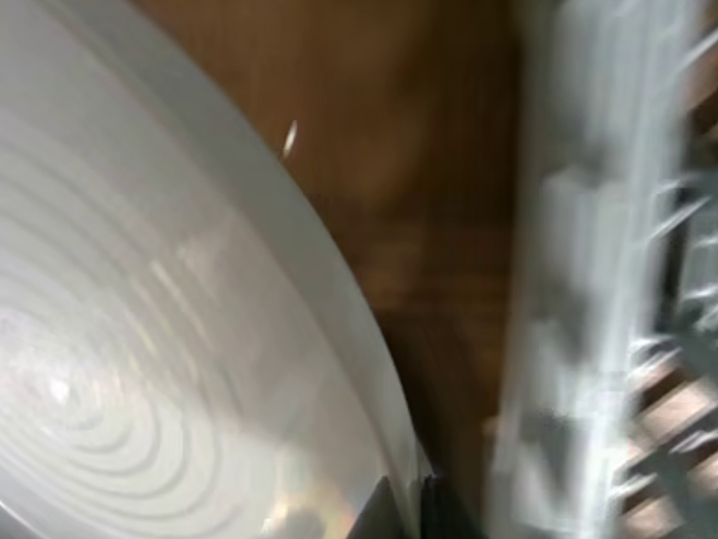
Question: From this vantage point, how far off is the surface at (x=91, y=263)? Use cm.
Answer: I'd say 12.6 cm.

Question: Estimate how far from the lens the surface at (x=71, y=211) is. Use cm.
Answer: It's roughly 12.1 cm from the lens.

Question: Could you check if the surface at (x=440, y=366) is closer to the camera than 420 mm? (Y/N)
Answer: Y.

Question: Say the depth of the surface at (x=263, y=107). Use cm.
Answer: Somewhere near 21.4 cm.

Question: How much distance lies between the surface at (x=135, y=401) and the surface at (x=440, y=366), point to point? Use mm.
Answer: It comes to 123 mm.

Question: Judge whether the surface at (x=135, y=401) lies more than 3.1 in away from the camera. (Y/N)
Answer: Y.

